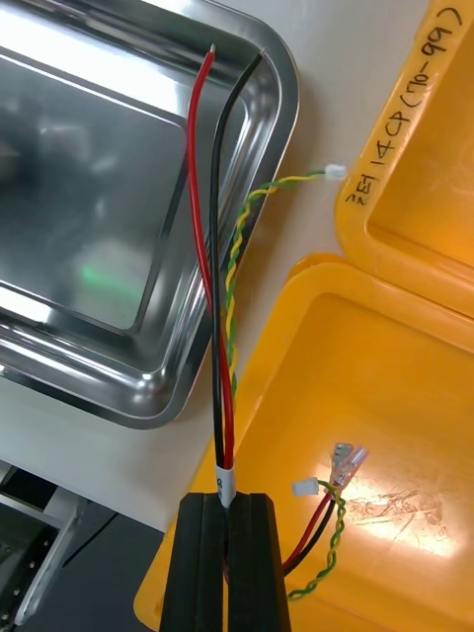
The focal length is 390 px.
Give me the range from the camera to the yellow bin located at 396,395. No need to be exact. 27 centimetres
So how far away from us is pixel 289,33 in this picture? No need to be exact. 21 centimetres
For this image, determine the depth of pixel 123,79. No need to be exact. 23 centimetres
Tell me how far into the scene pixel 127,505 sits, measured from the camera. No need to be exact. 34 centimetres
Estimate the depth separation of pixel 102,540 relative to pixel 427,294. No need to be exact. 66 centimetres
